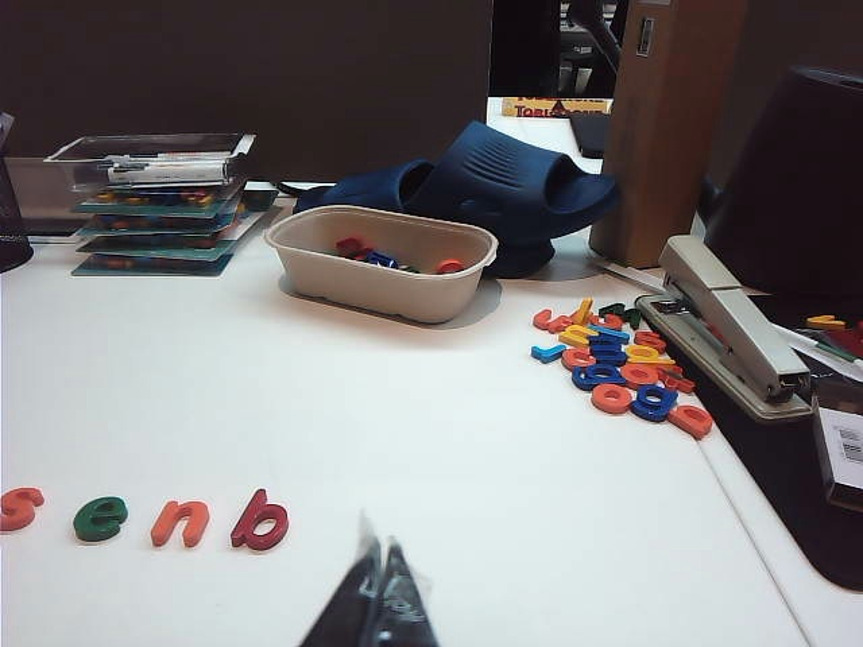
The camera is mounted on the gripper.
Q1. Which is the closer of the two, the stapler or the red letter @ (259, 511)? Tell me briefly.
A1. The red letter sits closer.

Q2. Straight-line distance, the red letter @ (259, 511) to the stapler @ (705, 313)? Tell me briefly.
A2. Just about 313 millimetres.

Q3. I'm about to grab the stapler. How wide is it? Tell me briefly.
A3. Around 51 millimetres, I'd say.

